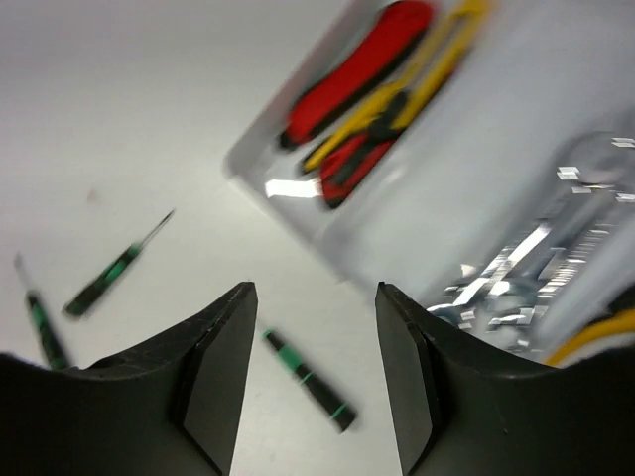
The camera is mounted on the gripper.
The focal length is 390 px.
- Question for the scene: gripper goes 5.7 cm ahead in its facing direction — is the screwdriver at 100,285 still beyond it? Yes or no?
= yes
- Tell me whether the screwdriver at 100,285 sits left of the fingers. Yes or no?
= yes
